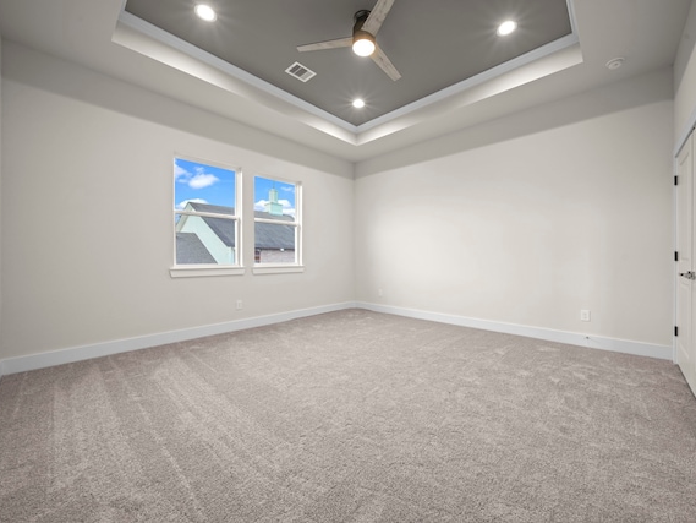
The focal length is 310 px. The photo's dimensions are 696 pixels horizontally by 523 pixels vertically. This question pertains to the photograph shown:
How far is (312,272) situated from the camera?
547 centimetres

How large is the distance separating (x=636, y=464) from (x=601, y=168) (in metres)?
3.14

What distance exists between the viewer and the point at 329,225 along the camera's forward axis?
18.9ft

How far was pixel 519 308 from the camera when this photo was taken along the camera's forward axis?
4013 millimetres

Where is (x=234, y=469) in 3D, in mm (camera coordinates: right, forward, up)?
(-558, 1524, -1023)

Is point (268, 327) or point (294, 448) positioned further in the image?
point (268, 327)

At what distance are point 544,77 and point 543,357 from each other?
9.65 feet

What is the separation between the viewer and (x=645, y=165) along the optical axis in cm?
312

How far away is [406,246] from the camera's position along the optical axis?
5310 mm

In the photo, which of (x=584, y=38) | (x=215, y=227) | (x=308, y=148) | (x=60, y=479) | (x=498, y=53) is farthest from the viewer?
(x=308, y=148)

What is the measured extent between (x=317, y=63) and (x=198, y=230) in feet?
8.42

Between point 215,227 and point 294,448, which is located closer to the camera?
point 294,448

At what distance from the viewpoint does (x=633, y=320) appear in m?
3.20

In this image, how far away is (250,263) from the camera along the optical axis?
4.54 metres

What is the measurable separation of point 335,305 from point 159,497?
14.9 ft

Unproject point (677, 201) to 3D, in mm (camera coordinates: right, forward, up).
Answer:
(3121, 2817, 569)

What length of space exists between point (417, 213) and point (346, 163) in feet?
6.20

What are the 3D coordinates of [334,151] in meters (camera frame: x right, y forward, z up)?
(-0.23, 5.51, 1.98)

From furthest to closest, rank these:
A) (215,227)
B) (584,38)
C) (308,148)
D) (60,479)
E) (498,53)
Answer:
(308,148) > (215,227) > (498,53) > (584,38) > (60,479)

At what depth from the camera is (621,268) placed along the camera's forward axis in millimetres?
3268

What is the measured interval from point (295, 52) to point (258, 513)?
3.85m

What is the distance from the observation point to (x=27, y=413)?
2.09 m
